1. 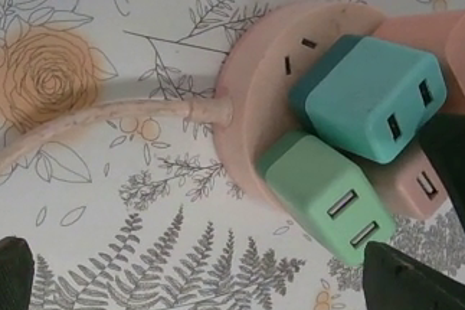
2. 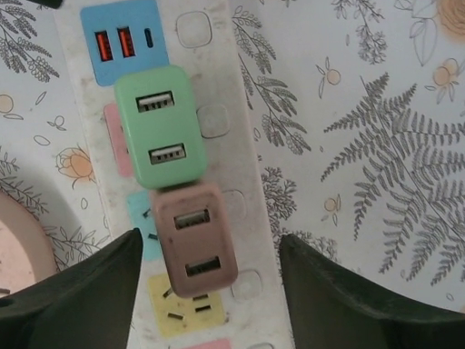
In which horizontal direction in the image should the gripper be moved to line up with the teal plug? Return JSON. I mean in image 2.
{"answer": "left"}

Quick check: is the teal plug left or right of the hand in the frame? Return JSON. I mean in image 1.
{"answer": "right"}

